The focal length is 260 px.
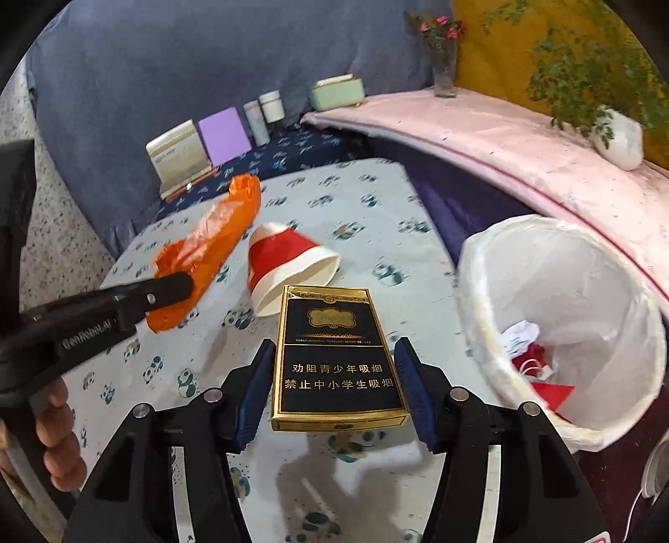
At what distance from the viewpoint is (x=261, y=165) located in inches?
27.56

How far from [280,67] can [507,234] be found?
3.346 ft

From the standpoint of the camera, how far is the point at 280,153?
747 millimetres

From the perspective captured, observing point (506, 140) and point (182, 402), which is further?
point (506, 140)

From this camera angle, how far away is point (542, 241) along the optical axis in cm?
23.8

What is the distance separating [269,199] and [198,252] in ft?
0.973

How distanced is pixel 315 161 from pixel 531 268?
65.8 centimetres

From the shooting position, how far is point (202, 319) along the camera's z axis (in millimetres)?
258

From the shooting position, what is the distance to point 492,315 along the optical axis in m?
0.174

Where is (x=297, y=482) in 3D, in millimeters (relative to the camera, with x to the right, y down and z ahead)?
(-25, 133, 132)

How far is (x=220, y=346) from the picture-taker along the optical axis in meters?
0.226

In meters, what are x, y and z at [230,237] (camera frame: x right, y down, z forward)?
(-0.074, -0.030, 0.169)

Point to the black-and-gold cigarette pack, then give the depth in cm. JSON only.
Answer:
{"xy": [336, 355], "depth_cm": 11.7}

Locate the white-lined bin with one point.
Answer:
(560, 317)

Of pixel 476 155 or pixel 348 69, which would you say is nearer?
pixel 476 155

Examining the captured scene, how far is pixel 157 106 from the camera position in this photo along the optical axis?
0.626 metres

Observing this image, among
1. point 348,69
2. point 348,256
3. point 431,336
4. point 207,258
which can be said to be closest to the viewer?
point 207,258

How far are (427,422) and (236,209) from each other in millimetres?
172

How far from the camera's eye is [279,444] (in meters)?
0.154
